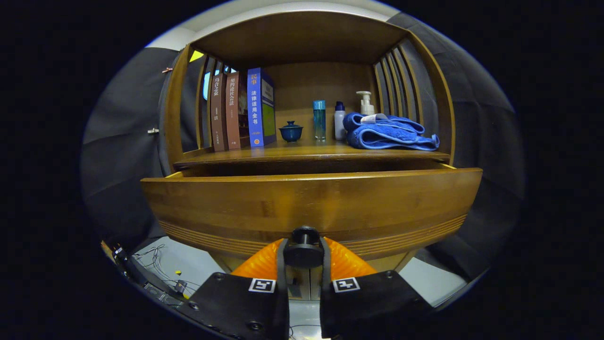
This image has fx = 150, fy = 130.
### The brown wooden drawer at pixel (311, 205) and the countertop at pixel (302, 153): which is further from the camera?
the countertop

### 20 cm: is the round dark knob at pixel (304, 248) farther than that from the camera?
no

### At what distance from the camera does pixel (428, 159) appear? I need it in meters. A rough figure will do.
0.20 m

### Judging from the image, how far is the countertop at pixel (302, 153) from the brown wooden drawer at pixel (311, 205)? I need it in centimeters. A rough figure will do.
10 cm

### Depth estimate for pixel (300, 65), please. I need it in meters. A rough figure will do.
0.44 m

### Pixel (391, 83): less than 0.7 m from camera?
yes

